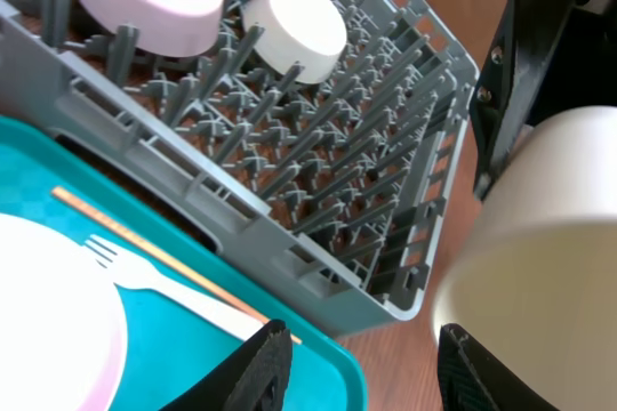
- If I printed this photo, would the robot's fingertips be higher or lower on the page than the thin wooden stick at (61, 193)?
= lower
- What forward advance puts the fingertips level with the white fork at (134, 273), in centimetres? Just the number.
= 16.4
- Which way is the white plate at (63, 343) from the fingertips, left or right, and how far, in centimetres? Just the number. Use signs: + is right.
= -20.3
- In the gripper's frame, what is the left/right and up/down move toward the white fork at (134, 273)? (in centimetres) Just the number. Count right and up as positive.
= [-17.9, -10.1]
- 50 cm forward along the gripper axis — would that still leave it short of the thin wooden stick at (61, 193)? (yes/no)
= no
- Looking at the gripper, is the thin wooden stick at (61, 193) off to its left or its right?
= left
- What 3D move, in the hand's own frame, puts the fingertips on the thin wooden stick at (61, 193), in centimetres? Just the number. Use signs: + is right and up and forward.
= [-22.8, -4.1, 18.1]
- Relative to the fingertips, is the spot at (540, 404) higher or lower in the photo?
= lower
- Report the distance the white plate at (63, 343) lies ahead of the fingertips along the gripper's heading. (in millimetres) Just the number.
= 111
